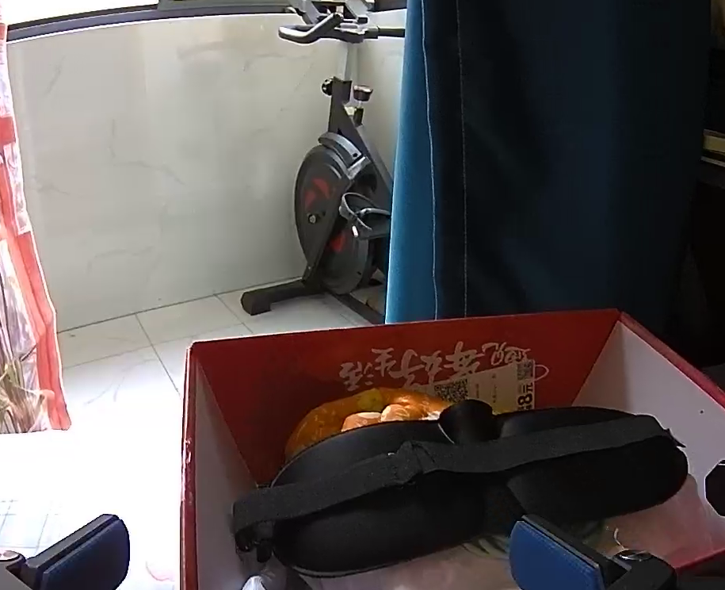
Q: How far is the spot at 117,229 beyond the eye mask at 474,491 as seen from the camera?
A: 162.7 centimeters
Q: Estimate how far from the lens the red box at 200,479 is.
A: 25.3 centimeters
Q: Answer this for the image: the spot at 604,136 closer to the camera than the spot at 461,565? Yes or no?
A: no
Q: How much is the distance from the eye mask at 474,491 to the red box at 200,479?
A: 12.8 centimeters
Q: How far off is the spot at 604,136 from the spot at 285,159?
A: 174.0 centimeters
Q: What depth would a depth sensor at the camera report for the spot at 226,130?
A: 198.4 centimeters
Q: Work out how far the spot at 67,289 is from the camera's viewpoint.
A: 185.9 centimeters
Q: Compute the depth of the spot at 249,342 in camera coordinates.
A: 36.0 centimeters
